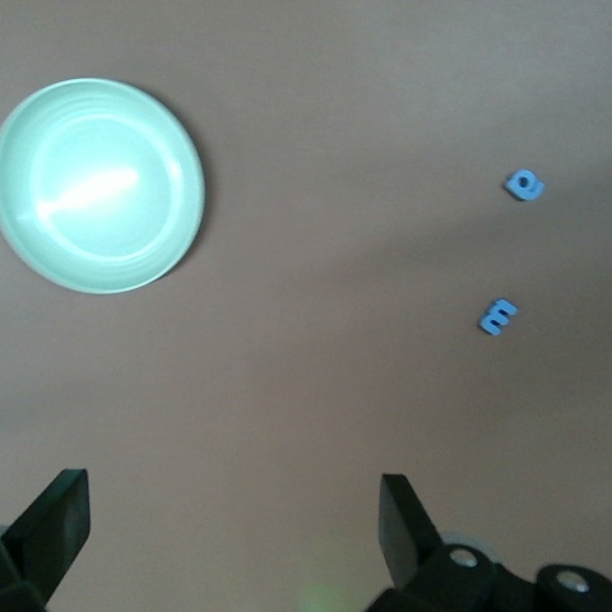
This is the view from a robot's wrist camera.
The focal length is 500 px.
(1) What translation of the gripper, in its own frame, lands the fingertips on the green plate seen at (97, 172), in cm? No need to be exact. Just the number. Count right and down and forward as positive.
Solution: -16, -17, 33
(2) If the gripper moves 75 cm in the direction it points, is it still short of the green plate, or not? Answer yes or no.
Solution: no
